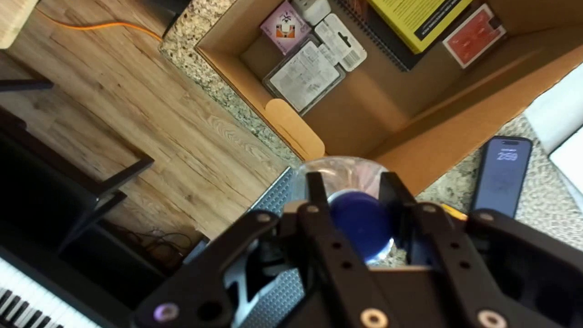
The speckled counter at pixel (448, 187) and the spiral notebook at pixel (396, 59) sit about 25 centimetres from each other.
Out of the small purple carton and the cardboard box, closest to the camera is the cardboard box.
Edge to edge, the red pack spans 7 centimetres.
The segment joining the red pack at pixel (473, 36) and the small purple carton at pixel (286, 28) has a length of 33 centimetres.
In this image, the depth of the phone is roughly 54 centimetres.
